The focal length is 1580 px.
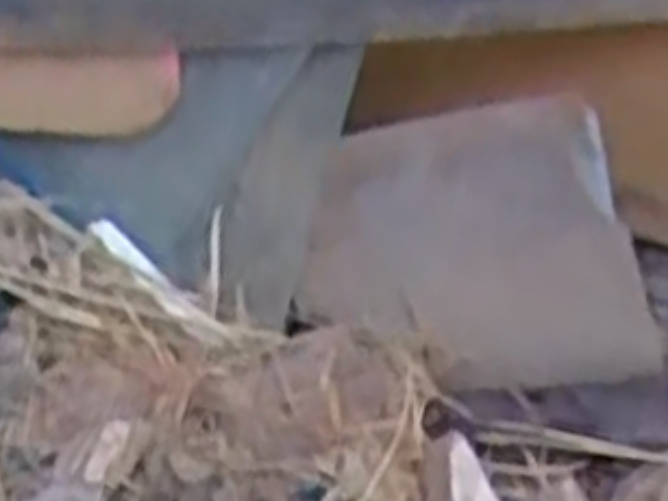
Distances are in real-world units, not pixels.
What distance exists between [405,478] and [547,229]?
0.18 metres

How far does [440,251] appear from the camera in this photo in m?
0.96

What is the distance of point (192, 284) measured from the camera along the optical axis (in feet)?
3.29

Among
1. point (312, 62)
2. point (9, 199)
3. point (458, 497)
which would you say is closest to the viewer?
point (458, 497)

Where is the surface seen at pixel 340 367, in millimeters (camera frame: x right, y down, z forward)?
(4, 68, 927)

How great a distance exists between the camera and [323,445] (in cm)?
87.3

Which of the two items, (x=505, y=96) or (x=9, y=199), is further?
(x=9, y=199)

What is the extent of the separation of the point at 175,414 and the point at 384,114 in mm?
212

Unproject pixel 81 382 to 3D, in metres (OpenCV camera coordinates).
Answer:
(-0.148, 0.077, 0.920)

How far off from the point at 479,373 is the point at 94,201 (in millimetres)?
276

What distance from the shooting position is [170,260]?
1001mm

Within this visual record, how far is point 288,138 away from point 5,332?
0.682 feet

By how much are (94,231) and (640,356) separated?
14.43 inches

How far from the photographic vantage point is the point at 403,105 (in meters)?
0.93

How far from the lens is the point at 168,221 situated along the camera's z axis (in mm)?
1011

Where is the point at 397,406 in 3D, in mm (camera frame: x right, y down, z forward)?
(34, 85, 868)

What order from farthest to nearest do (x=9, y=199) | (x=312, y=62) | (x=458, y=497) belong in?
(x=9, y=199), (x=312, y=62), (x=458, y=497)

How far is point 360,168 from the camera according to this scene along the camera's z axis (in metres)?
0.94

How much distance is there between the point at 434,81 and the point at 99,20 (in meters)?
0.20

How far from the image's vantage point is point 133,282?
0.96 m

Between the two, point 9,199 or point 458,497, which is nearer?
point 458,497

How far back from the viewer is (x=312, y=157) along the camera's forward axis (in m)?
0.95

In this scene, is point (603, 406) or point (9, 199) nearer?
point (603, 406)
